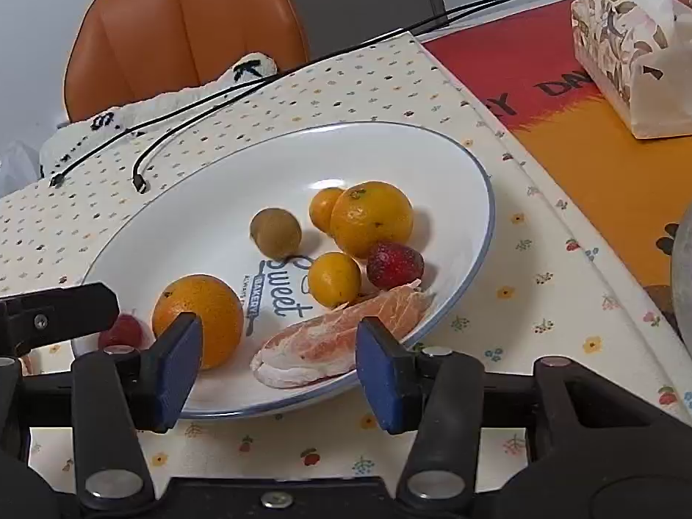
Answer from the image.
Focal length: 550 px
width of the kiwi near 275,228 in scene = 2.7 cm
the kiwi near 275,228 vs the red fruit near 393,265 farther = the kiwi
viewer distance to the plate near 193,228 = 32.3 cm
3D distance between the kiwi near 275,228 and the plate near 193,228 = 6.4 cm
